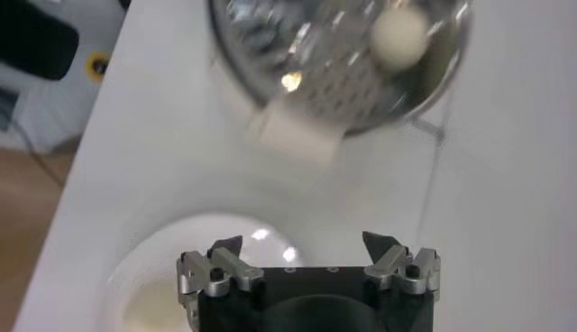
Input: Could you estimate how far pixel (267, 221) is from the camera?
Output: Estimated at 48.1 cm.
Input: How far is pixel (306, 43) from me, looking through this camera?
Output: 34.6 cm or so.
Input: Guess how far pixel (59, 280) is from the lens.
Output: It's 39.0 cm away.
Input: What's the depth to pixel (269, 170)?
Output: It's about 48.5 cm away.
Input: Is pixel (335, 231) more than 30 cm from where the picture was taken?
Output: yes
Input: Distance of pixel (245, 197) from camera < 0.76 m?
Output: yes
